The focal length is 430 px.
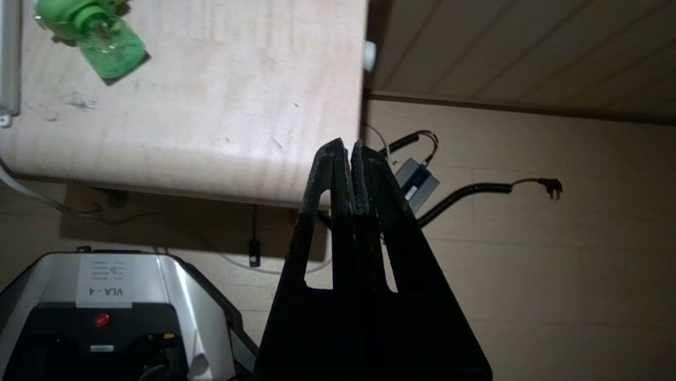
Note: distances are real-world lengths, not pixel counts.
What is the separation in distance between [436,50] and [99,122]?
2.424 feet

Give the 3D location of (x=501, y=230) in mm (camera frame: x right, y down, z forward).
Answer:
(459, 110, 1266)

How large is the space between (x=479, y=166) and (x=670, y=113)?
0.53 m

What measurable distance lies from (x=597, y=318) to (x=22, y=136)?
4.575ft

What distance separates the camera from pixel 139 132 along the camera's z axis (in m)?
0.37

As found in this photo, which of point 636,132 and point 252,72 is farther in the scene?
point 636,132

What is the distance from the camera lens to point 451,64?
99.8 centimetres

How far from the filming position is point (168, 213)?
1.12 metres

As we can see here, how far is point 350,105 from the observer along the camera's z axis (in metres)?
0.39

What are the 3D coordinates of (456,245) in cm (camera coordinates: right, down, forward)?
(32.8, 15.3, 124.9)

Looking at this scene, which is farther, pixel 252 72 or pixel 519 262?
pixel 519 262

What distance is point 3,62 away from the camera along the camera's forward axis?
1.094ft

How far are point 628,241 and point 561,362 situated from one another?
394 millimetres

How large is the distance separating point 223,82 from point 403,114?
961mm

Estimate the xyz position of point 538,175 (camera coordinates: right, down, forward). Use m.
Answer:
(0.577, -0.044, 1.295)

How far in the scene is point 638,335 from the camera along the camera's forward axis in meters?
1.26

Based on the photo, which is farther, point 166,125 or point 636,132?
point 636,132

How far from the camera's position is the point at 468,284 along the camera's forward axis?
1.24m

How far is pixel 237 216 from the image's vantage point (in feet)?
3.74

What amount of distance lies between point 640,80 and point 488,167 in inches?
16.17

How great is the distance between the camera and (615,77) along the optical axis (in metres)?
1.02
